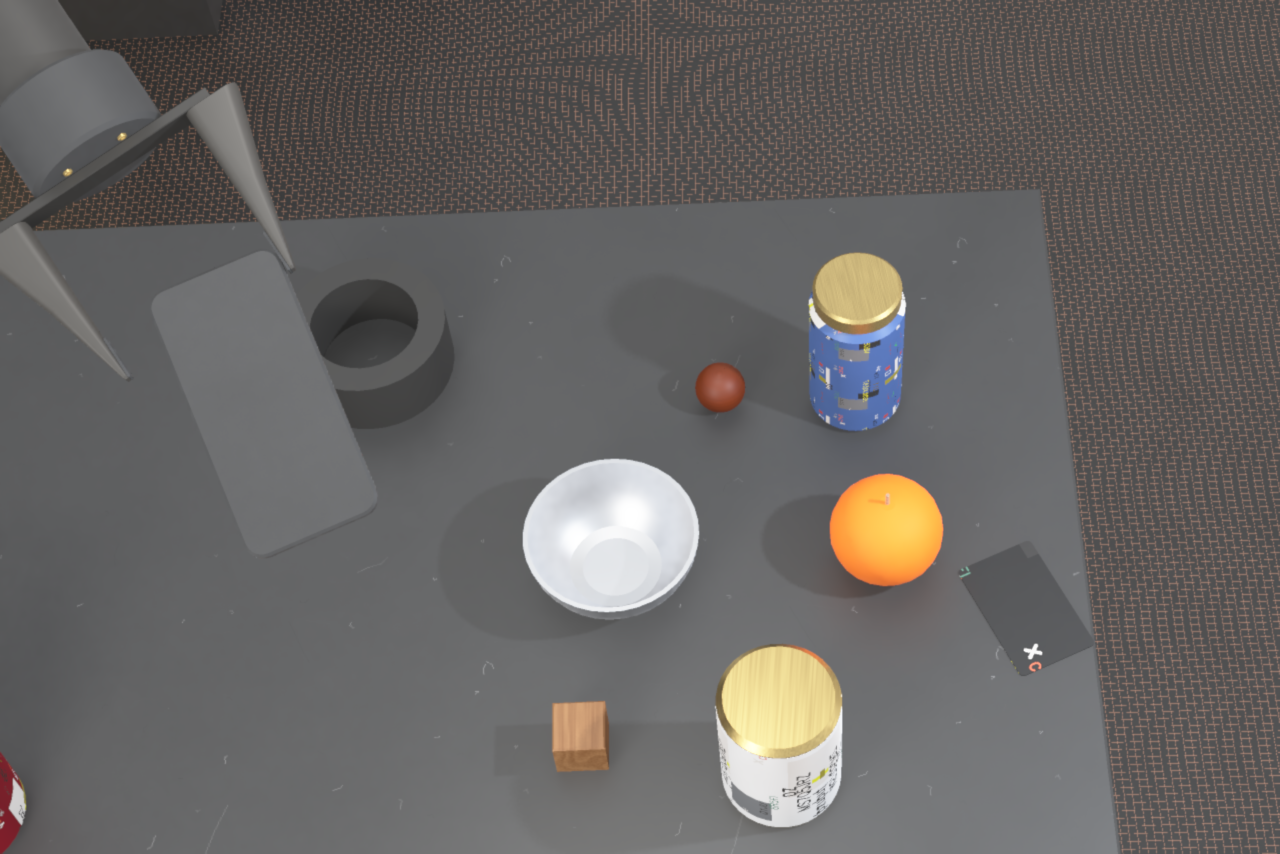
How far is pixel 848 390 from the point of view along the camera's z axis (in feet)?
4.885

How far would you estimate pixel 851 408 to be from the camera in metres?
1.507

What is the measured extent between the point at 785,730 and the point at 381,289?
0.477 m

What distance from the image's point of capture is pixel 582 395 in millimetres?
1568

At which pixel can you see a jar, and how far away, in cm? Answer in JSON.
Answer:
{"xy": [856, 341], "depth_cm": 144.3}

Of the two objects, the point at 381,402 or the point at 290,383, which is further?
the point at 381,402

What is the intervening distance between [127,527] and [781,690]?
495mm

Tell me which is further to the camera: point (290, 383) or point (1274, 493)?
point (1274, 493)

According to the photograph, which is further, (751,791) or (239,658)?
(239,658)

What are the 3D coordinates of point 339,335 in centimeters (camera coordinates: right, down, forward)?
(-21.6, -6.6, 161.0)

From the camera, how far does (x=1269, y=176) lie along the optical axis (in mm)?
2770

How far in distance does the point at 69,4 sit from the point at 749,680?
1.977 metres

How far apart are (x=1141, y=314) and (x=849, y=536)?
4.403 feet

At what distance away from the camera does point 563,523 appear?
1491 mm

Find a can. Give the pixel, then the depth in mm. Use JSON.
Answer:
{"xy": [780, 734], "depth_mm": 1296}

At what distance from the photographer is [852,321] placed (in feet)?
4.689

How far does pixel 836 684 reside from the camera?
131.4 cm

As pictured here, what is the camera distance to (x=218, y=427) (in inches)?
46.02

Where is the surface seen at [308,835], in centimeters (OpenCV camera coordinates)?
(-20.7, 25.5, 140.1)
